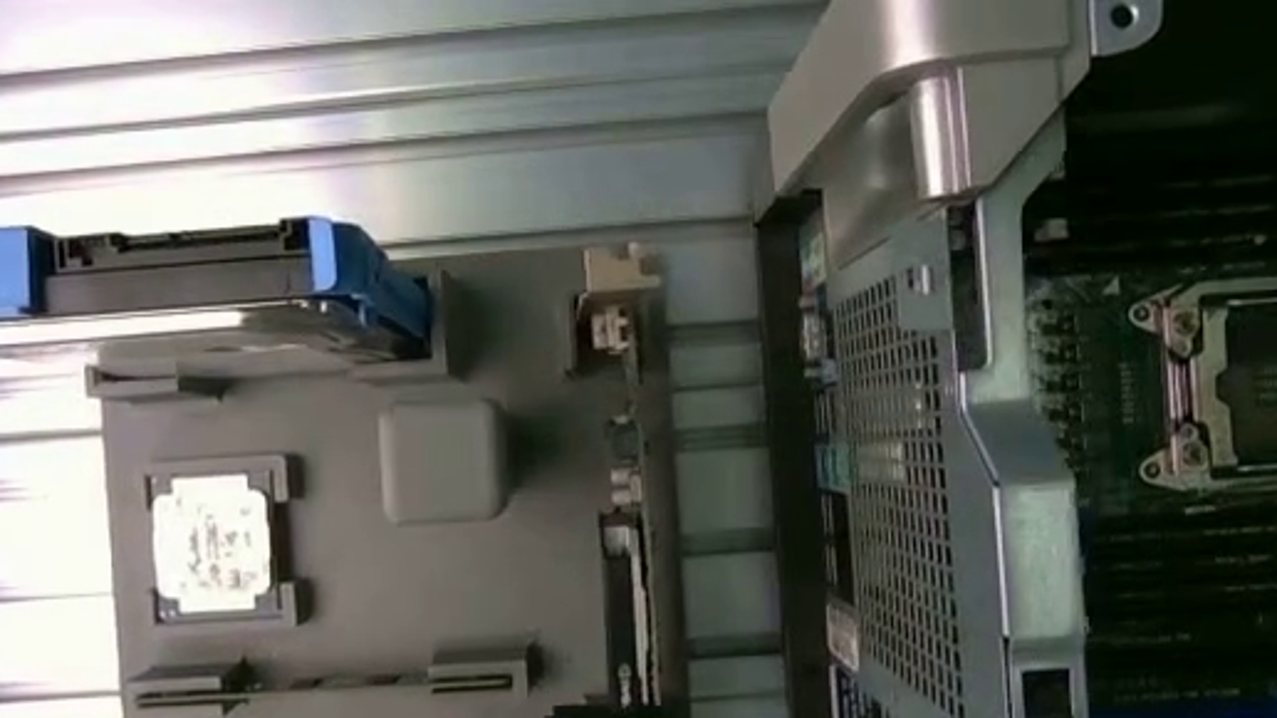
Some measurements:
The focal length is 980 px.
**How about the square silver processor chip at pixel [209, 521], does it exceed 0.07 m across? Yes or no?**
No

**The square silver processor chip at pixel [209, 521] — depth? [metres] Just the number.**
0.358

